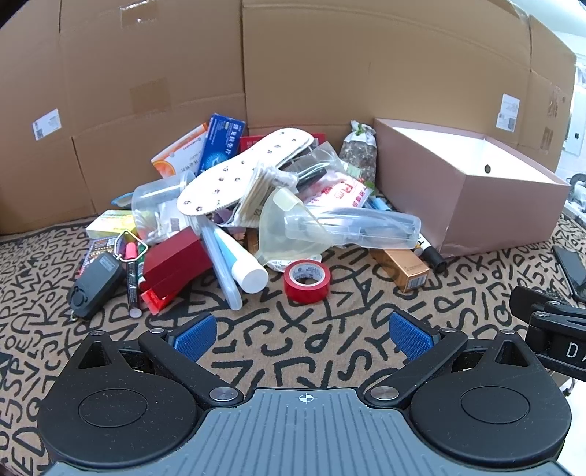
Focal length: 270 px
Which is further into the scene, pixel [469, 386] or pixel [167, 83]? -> Pixel [167, 83]
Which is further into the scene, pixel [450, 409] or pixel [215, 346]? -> Pixel [215, 346]
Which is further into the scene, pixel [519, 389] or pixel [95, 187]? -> Pixel [95, 187]
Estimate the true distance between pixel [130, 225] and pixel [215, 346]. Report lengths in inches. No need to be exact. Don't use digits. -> Eleven inches
